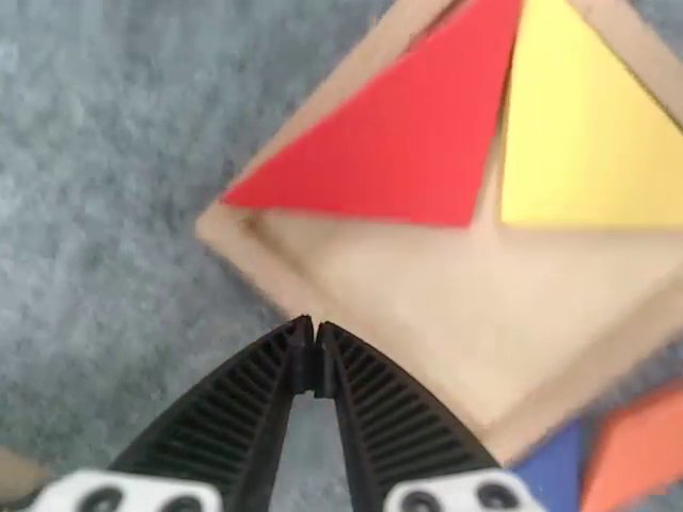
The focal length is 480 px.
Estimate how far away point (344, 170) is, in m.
0.130
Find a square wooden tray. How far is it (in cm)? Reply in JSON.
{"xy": [363, 309], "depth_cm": 14.9}
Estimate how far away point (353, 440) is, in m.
0.088
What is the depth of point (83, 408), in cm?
16.2
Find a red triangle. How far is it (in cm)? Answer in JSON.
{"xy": [395, 149], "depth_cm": 12.9}
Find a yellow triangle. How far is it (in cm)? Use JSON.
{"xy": [587, 140], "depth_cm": 12.7}
